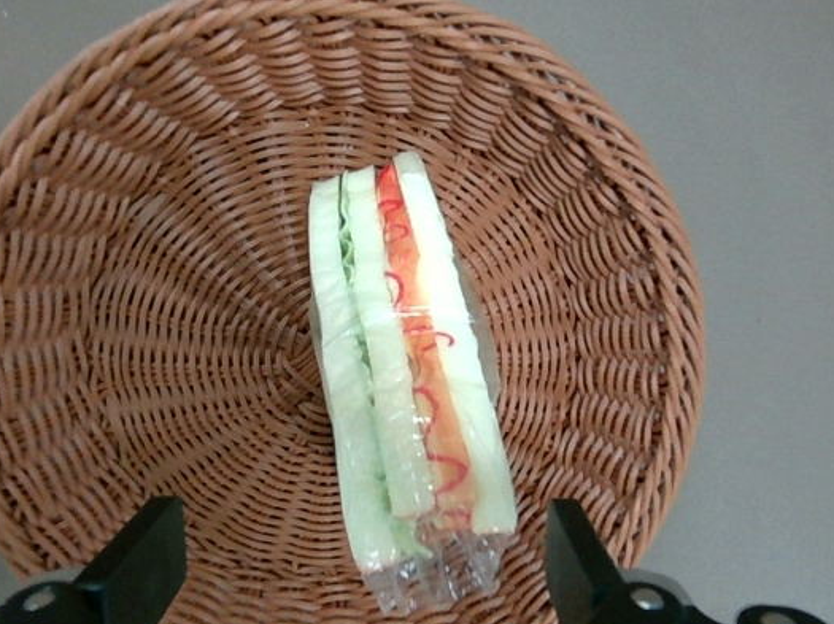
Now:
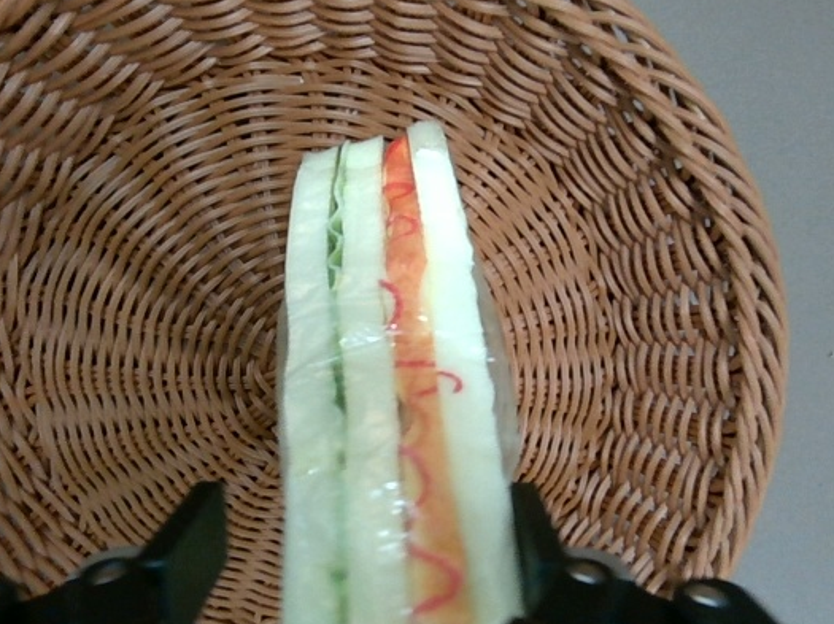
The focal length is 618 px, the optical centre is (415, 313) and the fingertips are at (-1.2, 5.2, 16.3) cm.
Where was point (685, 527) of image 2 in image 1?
[636, 463]
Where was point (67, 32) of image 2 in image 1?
[128, 103]
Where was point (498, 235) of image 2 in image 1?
[471, 238]
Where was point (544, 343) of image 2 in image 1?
[515, 323]
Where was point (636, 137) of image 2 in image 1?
[571, 154]
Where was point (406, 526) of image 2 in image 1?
[424, 438]
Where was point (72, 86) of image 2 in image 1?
[130, 142]
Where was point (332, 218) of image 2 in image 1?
[342, 230]
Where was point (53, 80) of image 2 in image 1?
[116, 139]
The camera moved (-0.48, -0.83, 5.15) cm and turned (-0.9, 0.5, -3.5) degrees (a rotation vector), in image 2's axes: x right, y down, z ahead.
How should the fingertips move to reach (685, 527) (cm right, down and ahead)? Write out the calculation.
In image 1: (636, 463)
Lens distortion: small
Without the rotation = (636, 463) rotated by (0.9, -0.5, 3.5) degrees = (620, 465)
Parallax in x = 620 - 685 = -65 px
Pixels from centre = 620 - 415 = 205 px
Depth = (focal length * move right - pixels from centre * move ahead) / parallax = (618 * (-0.48) - 205 * 5.15) / (-65) = (-296.64 - 1055.75) / (-65) = -1352.39 / (-65) = 20.8 cm
Right of the camera = (x - centre x) * depth / focal length = (685 - 415) * 20.8 / 618 = 9.1 cm
Down from the camera = (y - centre y) * depth / focal length = (527 - 313) * 20.8 / 618 = 7.2 cm
Offset = (right, down, depth) - fingertips = (9.1, 7.2, 20.8) - (-1.2, 5.2, 16.3) = (10.3, 2.0, 4.5) cm
Would closing now pinch that exact spot? no
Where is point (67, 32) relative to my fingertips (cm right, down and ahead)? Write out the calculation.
In image 1: (128, 103)
Lens distortion: small
Without the rotation = (128, 103) rotated by (0.9, -0.5, 3.5) degrees = (134, 74)
Parallax in x = 134 - 67 = 67 px
Pixels from centre = 134 - 415 = -281 px
Depth = (focal length * move right - pixels from centre * move ahead) / parallax = (618 * (-0.48) - (-281) * 5.15) / 67 = (-296.64 - (-1447.15)) / 67 = 1150.51 / 67 = 17.2 cm
Right of the camera = (x - centre x) * depth / focal length = (67 - 415) * 17.2 / 618 = -9.7 cm
Down from the camera = (y - centre y) * depth / focal length = (32 - 313) * 17.2 / 618 = -7.8 cm
Offset = (right, down, depth) - fingertips = (-9.7, -7.8, 17.2) - (-1.2, 5.2, 16.3) = (-8.5, -13.0, 0.9) cm
Would closing now pinch that exact spot? no
